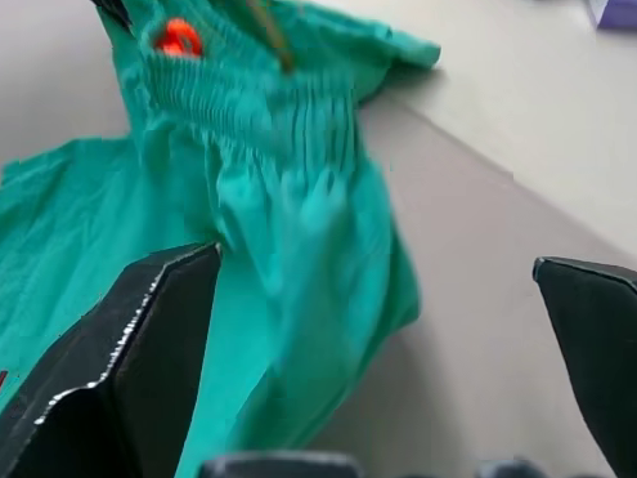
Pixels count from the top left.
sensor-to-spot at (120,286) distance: 2.9 inches
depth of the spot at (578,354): 3.4 inches
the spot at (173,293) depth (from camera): 2.9 inches
